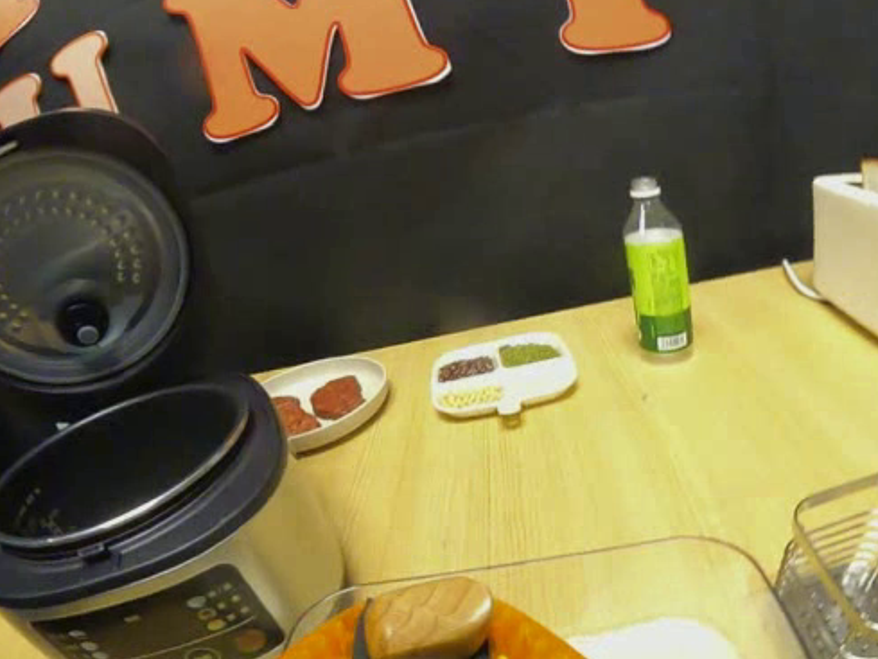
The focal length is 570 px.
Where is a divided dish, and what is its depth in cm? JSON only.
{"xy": [501, 372], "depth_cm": 63.2}
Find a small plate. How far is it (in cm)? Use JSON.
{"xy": [325, 394], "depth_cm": 69.1}
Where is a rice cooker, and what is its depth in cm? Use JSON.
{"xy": [142, 537], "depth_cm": 25.1}
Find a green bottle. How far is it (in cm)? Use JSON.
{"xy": [658, 268], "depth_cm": 52.7}
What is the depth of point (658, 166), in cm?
71.9
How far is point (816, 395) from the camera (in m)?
0.421
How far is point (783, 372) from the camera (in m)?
0.477
